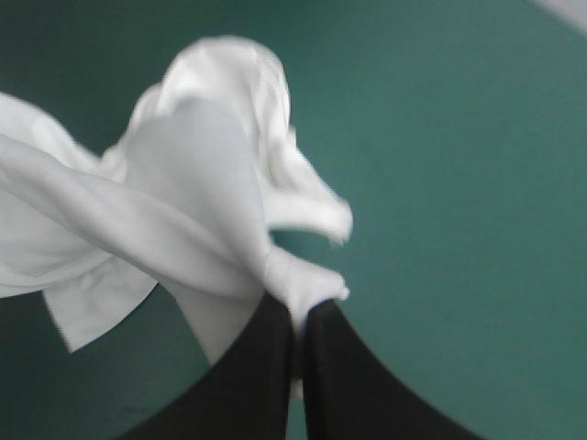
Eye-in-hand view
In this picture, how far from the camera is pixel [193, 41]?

436mm

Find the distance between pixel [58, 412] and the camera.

350mm

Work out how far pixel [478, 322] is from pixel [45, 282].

365mm

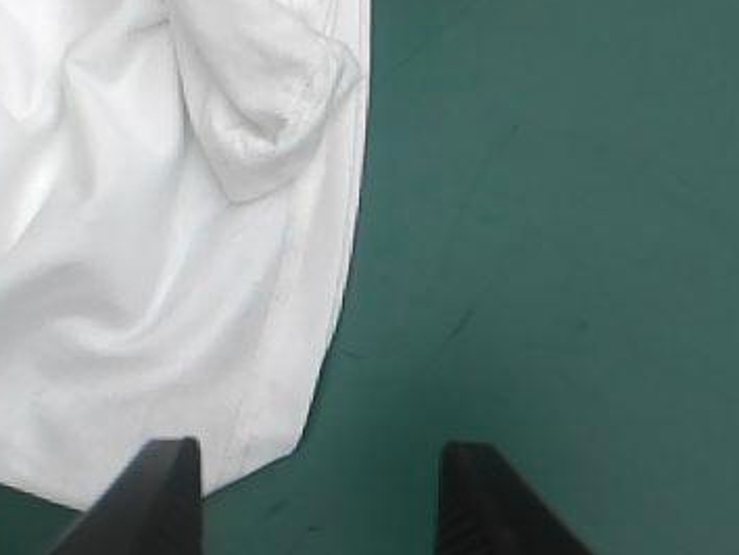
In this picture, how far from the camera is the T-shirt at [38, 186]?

341mm

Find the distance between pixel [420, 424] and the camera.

325mm

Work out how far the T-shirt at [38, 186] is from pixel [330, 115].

101mm

